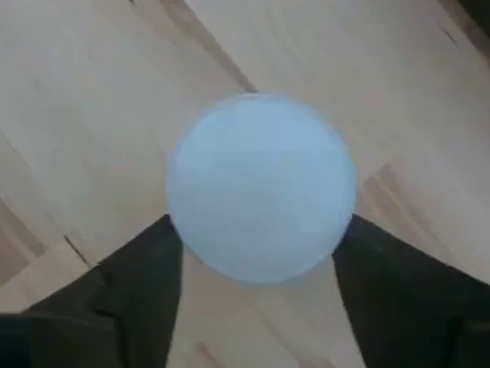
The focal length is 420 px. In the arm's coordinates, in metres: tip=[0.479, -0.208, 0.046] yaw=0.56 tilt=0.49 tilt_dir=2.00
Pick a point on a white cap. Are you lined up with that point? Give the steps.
White cap: at (261, 172)
Going straight down, the gripper lands at: (259, 227)
Gap right in the picture ≈ -0.002 m
Gap up in the picture ≈ 0.013 m
Picture right, in the arm's axes = (cos(yaw), sin(yaw)) = (cos(0.56), sin(0.56)) = (0.847, 0.531)
Picture up, in the arm's axes = (-sin(yaw), cos(yaw)) = (-0.531, 0.847)
Move = gap right * picture right + gap up * picture up = -0.002 * (0.847, 0.531) + 0.013 * (-0.531, 0.847) = (-0.009, 0.010) m
Target = tip + move = (0.479, -0.208) + (-0.009, 0.010) = (0.470, -0.198) m
Length of the move = sqrt((-0.009)^2 + 0.010^2) = 0.013 m
Lined up (within 0.02 m)? 0.013 < 0.02, so yes
